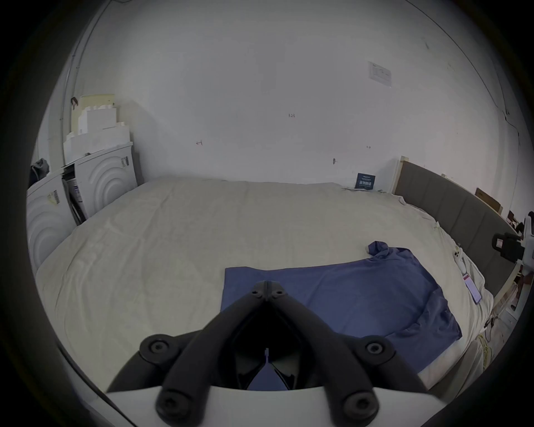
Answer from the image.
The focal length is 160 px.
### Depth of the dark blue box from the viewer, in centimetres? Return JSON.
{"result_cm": 109.3}

